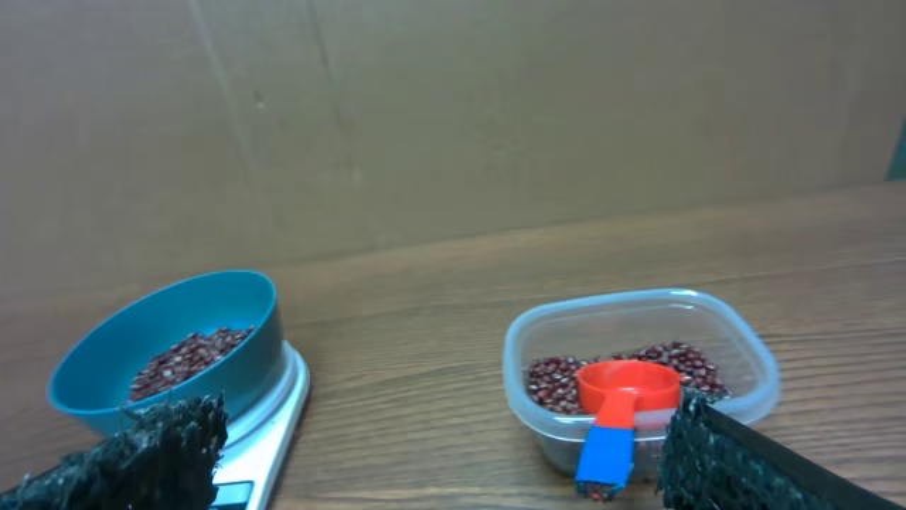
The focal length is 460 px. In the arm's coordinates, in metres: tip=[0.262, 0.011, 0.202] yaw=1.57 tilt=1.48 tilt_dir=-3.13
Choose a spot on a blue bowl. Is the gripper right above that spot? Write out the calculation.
Blue bowl: pixel (228, 298)
Spot straight below the gripper: below the image
Gap right in the image ~ -0.239 m
Gap up in the image ~ 0.292 m
Image right, in the arm's axes = (cos(yaw), sin(yaw)) = (cos(1.57), sin(1.57)) = (0.001, 1.000)
Image up, in the arm's axes = (-sin(yaw), cos(yaw)) = (-1.000, 0.001)
Move = gap right * image right + gap up * image up = -0.239 * (0.001, 1.000) + 0.292 * (-1.000, 0.001) = (-0.292, -0.239) m
Target = tip + move = (0.262, 0.011) + (-0.292, -0.239) = (-0.030, -0.228) m
Distance to move = sqrt((-0.292)**2 + (-0.239)**2) = 0.377 m
Lined up (within 0.02 m)? 0.377 >= 0.02, so no
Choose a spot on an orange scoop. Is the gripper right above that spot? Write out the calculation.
Orange scoop: pixel (637, 377)
Spot straight below the gripper: below the image
Gap right in the image ~ 0.098 m
Gap up in the image ~ 0.160 m
Image right, in the arm's axes = (cos(yaw), sin(yaw)) = (cos(1.57), sin(1.57)) = (0.001, 1.000)
Image up, in the arm's axes = (-sin(yaw), cos(yaw)) = (-1.000, 0.001)
Move = gap right * image right + gap up * image up = 0.098 * (0.001, 1.000) + 0.160 * (-1.000, 0.001) = (-0.160, 0.098) m
Target = tip + move = (0.262, 0.011) + (-0.160, 0.098) = (0.102, 0.109) m
Distance to move = sqrt((-0.160)**2 + 0.098**2) = 0.188 m
Lined up (within 0.02 m)? 0.188 >= 0.02, so no
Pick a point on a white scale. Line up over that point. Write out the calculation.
White scale: pixel (262, 429)
Spot straight below the gripper: below the image
Gap right in the image ~ -0.183 m
Gap up in the image ~ 0.177 m
Image right, in the arm's axes = (cos(yaw), sin(yaw)) = (cos(1.57), sin(1.57)) = (0.001, 1.000)
Image up, in the arm's axes = (-sin(yaw), cos(yaw)) = (-1.000, 0.001)
Move = gap right * image right + gap up * image up = -0.183 * (0.001, 1.000) + 0.177 * (-1.000, 0.001) = (-0.177, -0.183) m
Target = tip + move = (0.262, 0.011) + (-0.177, -0.183) = (0.085, -0.172) m
Distance to move = sqrt((-0.177)**2 + (-0.183)**2) = 0.255 m
Already lined up (within 0.02 m)? 0.255 >= 0.02, so no
